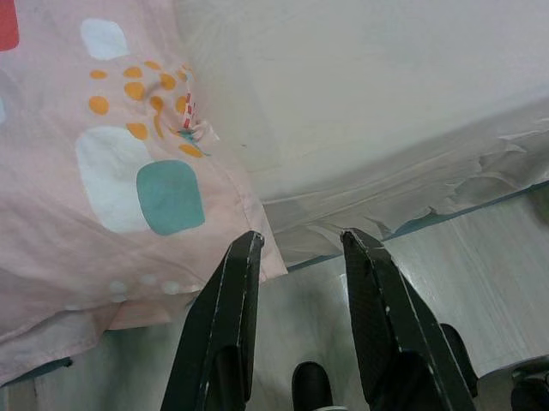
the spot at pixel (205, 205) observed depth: 249 mm
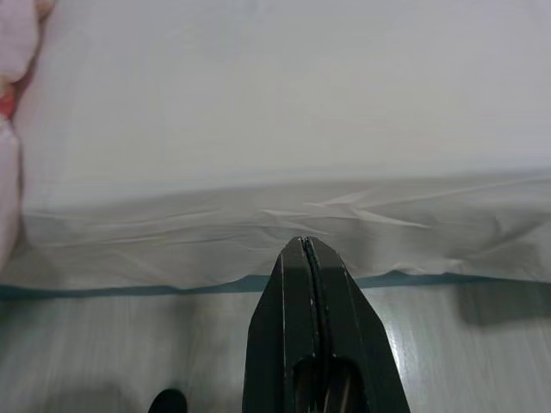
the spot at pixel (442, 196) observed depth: 305 mm
